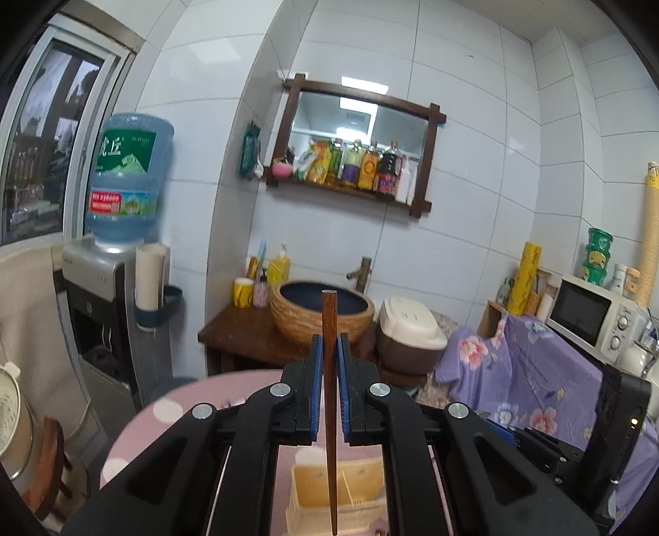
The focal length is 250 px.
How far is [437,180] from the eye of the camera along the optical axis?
105.4cm

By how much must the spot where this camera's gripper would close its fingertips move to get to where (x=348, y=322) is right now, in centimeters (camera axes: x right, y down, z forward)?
(5.8, 10.9, 65.0)

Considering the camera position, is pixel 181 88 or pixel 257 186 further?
pixel 257 186

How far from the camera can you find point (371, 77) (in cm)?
93.3

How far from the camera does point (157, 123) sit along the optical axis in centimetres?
49.3

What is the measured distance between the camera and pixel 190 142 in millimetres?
657

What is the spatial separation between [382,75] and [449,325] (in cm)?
123.0

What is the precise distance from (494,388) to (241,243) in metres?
1.199

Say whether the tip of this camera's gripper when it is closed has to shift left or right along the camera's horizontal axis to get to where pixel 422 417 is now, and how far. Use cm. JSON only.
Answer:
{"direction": "right", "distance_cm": 2.7}

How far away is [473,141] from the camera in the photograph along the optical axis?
39.01 inches

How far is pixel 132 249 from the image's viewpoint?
568mm

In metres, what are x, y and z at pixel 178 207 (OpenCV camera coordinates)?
(-0.505, -0.229, 0.711)

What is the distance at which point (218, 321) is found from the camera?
0.854m

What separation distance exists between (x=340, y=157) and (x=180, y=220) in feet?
2.214

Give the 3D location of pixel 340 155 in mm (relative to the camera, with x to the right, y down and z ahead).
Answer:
(43, -509, 976)

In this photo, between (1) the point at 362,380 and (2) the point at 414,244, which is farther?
(2) the point at 414,244

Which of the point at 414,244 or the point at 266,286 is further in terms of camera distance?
the point at 414,244

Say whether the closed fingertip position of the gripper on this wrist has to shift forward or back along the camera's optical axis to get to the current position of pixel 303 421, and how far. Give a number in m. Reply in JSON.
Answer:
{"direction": "back", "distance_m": 0.064}

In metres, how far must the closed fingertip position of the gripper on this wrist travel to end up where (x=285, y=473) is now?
0.401

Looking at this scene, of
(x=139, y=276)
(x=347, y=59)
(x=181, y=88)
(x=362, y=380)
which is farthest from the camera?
(x=347, y=59)

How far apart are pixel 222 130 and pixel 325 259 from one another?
710 mm

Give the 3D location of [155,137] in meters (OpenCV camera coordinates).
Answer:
(-0.497, -0.395, 0.512)

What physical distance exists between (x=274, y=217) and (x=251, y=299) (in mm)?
381

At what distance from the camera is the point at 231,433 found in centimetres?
6.0

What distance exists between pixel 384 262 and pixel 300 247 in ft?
1.287

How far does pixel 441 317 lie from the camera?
3.650 ft

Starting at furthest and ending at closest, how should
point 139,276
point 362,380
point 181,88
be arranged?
point 181,88, point 139,276, point 362,380
